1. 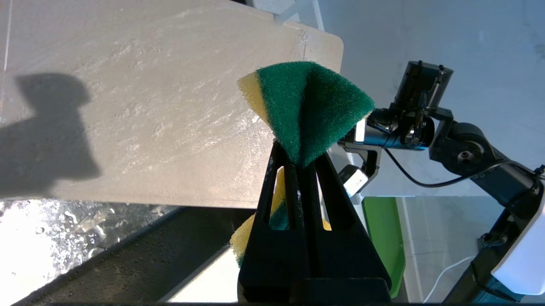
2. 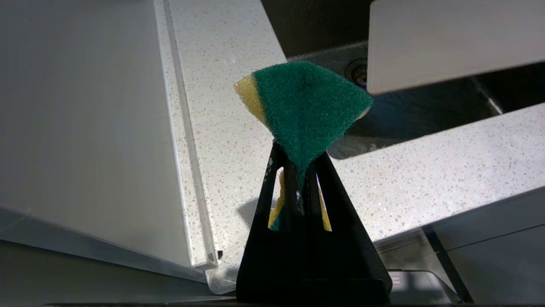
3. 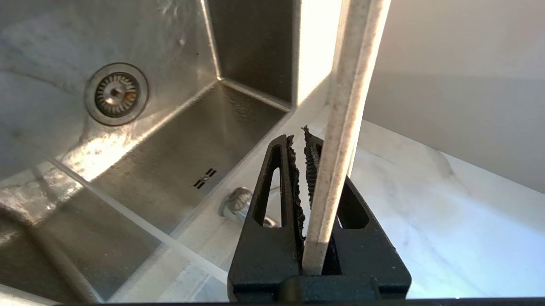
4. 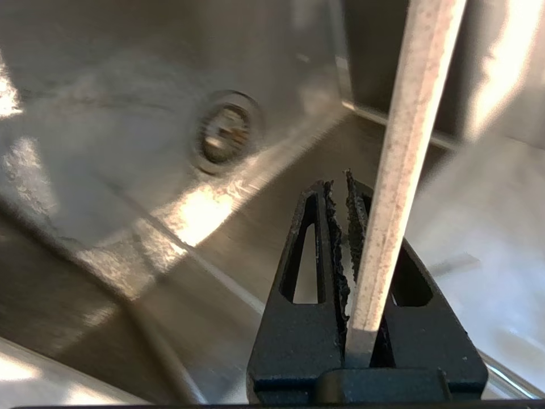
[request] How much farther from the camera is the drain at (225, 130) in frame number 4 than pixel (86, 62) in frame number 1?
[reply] 20.0cm.
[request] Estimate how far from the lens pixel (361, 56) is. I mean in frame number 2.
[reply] 71.6cm.
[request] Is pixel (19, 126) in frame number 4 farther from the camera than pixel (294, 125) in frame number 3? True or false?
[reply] False.
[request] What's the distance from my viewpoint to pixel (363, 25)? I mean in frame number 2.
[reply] 69.1cm.
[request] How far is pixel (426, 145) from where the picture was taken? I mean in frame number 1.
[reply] 39.5cm.
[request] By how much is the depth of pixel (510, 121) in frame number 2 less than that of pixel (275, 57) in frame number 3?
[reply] 19.7cm.
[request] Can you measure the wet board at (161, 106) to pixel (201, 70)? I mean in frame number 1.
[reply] 7.1cm.
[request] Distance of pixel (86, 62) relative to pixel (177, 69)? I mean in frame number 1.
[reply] 9.5cm.
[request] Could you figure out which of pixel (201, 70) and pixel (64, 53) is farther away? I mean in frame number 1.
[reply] Pixel (201, 70).
